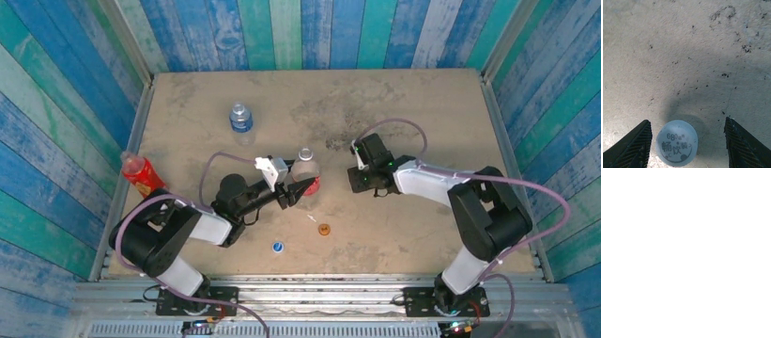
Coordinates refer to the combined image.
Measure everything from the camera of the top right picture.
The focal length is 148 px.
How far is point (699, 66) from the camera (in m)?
0.11
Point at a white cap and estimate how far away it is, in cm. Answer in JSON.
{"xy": [677, 142], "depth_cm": 9.6}
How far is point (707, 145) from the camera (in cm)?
10.9
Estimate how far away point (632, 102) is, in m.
0.12
